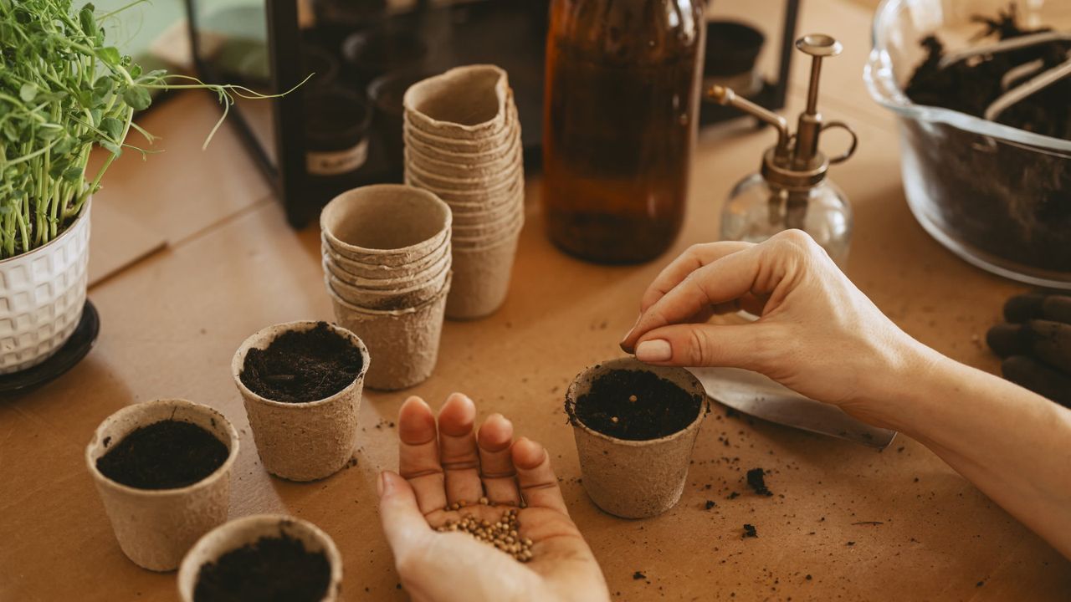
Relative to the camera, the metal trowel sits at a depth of 33 inches.
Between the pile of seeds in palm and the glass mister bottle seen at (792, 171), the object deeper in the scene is the glass mister bottle.
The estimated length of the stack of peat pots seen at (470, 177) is 6 inches.
